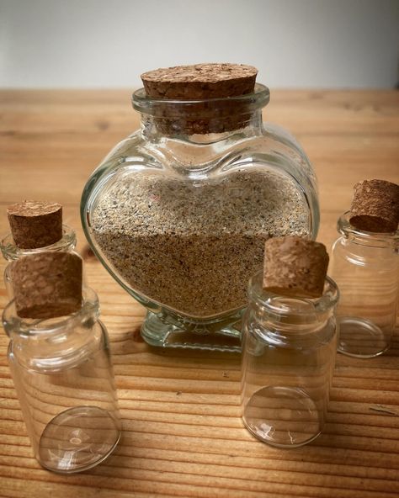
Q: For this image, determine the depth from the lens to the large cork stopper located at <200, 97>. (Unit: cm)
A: Looks like 24.8 cm.
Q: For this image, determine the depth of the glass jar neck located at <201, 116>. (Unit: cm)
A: Looks like 25.0 cm.
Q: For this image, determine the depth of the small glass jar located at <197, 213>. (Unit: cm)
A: Looks like 25.6 cm.
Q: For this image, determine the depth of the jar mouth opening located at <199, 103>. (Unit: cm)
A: Looks like 24.7 cm.
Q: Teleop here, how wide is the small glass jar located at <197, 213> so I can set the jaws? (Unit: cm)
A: My estimate is 7.2 cm.
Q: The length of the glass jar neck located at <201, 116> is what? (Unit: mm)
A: I'd put the glass jar neck located at <201, 116> at 36 mm.
